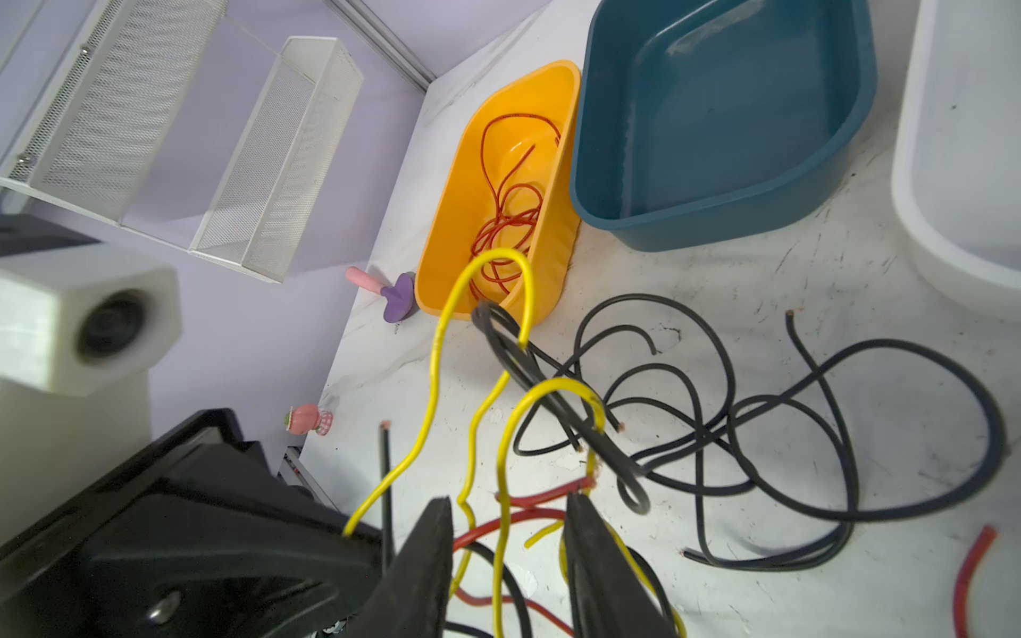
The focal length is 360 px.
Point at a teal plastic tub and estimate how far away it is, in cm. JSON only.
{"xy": [728, 91], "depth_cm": 27.9}
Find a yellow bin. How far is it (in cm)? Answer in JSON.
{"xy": [544, 94], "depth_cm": 36.9}
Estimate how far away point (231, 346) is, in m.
0.561
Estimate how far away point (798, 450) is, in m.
0.190
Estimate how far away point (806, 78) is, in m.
0.243
